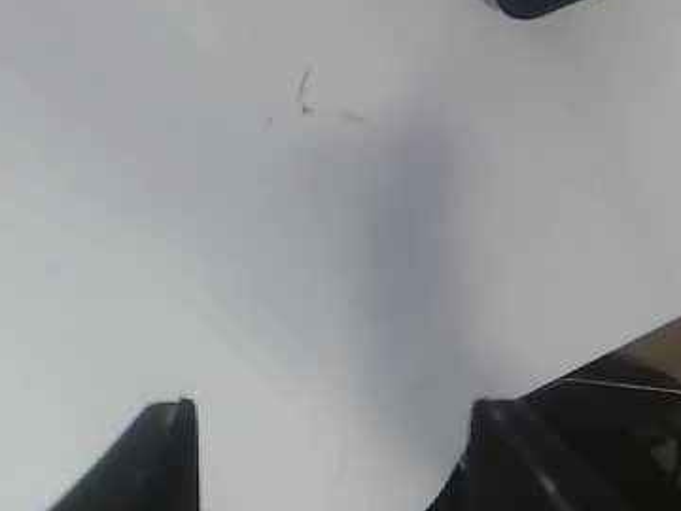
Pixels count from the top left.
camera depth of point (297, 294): 0.384m
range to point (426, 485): 0.393m
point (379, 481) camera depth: 0.390m
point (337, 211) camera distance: 0.384m
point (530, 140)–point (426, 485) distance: 0.151m
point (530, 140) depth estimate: 0.397m
